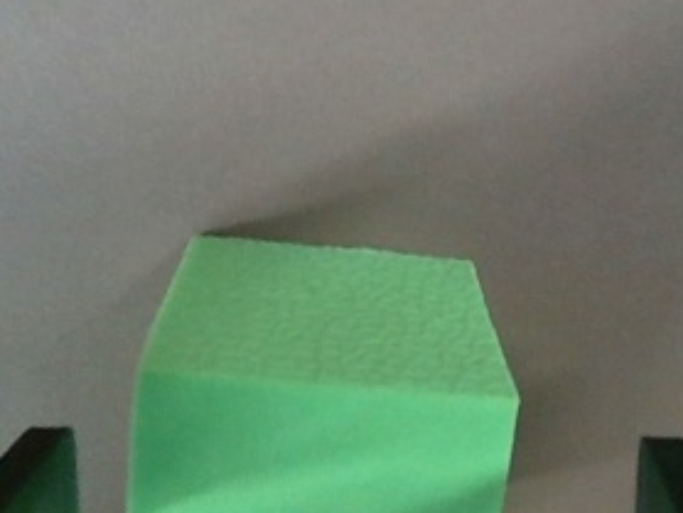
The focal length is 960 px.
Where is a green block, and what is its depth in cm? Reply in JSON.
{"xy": [325, 408], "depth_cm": 14.1}
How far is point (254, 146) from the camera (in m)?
0.19
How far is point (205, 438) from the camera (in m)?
0.14
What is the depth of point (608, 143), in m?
0.20
